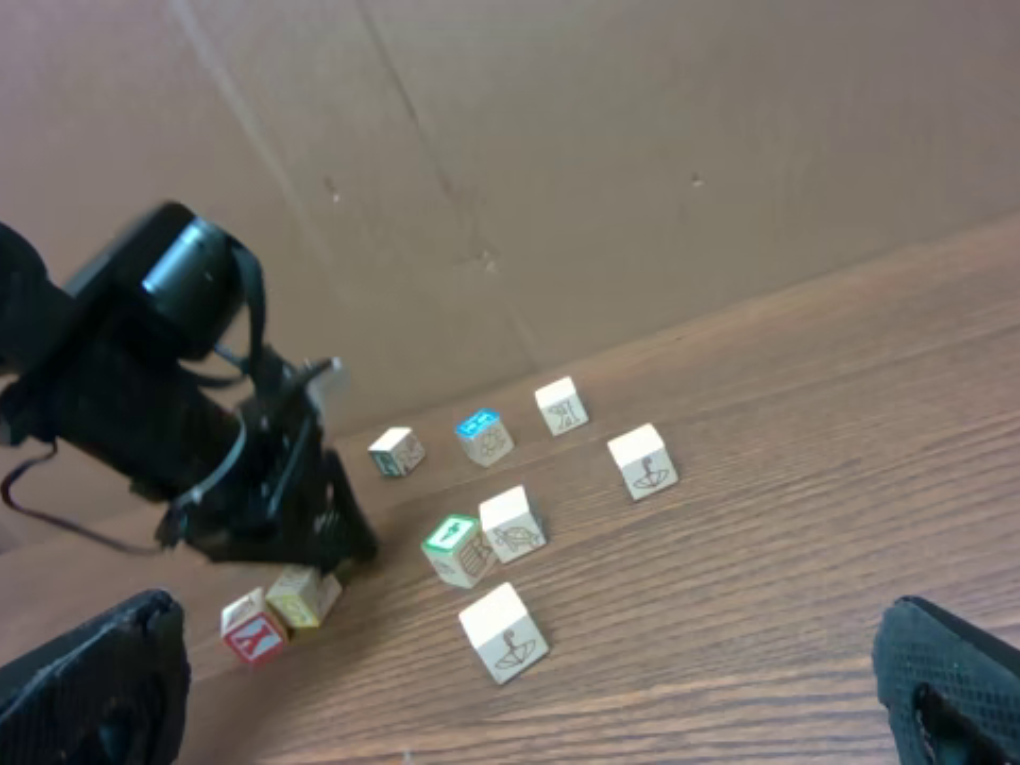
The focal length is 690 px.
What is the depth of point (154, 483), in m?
0.347
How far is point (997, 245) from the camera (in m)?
0.499
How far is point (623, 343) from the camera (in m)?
0.629
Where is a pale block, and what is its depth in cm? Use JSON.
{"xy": [504, 636], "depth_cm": 33.1}
